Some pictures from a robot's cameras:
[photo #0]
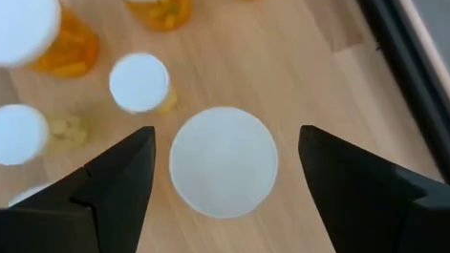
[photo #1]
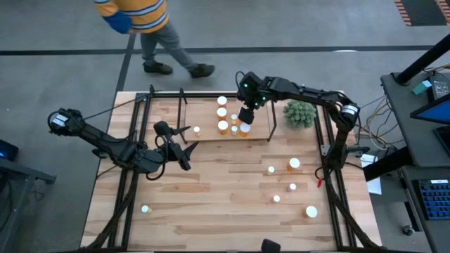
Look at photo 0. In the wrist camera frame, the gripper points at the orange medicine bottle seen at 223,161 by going down.
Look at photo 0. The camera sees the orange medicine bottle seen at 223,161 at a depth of 12.6 centimetres.
